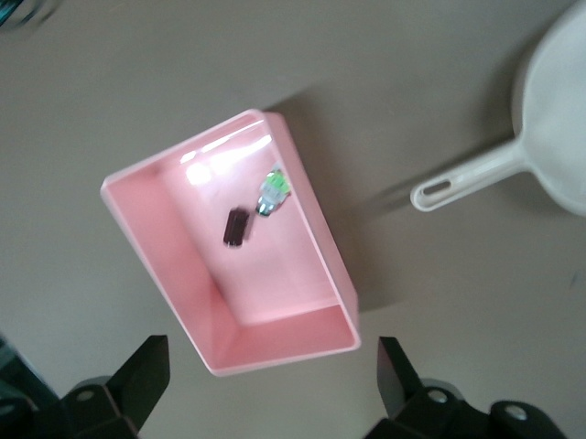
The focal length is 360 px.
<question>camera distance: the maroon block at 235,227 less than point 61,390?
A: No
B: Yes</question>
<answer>B</answer>
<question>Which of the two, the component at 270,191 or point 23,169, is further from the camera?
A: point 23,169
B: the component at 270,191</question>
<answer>A</answer>
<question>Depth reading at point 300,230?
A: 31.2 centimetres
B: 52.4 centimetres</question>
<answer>B</answer>
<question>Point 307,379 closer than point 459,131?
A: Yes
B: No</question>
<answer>B</answer>
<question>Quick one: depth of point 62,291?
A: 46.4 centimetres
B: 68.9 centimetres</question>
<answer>B</answer>
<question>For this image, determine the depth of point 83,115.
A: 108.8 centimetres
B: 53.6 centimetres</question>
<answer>B</answer>
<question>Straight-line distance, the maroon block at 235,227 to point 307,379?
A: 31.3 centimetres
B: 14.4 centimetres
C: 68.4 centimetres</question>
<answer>A</answer>
